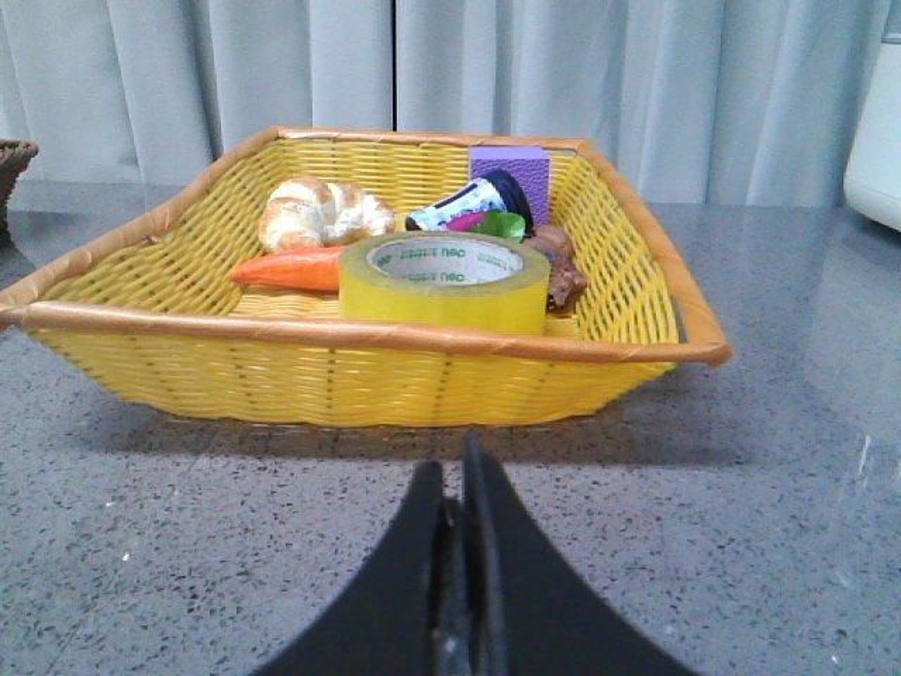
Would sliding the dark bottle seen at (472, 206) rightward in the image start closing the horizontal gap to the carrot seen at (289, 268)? no
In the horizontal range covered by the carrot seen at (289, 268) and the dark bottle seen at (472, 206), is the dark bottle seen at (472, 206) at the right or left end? right
